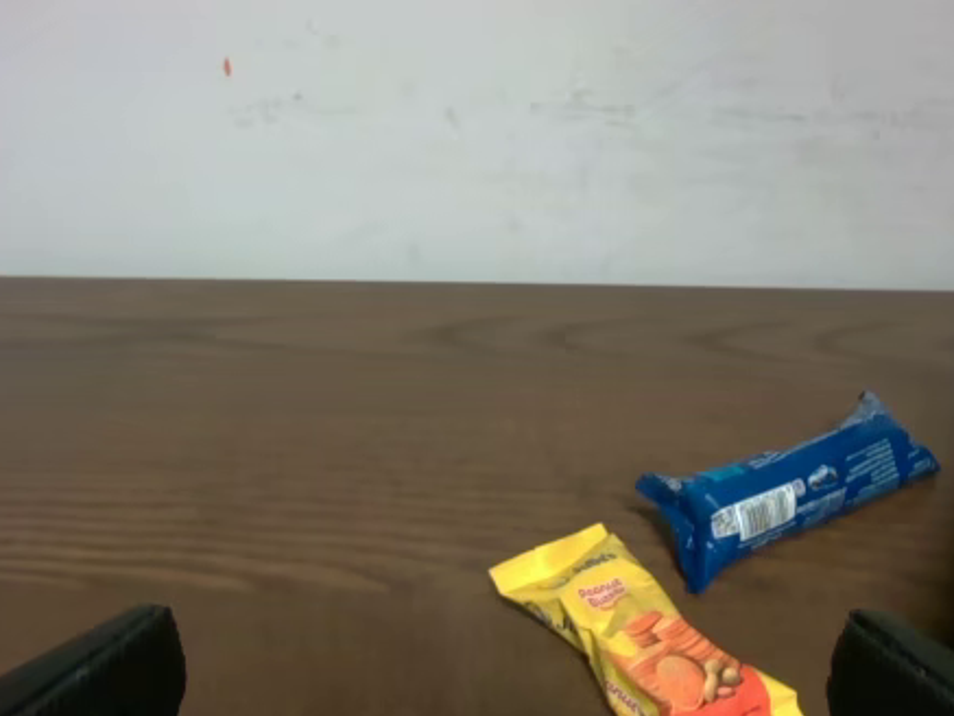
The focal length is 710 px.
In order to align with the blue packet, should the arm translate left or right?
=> Right
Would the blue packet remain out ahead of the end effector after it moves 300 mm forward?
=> No
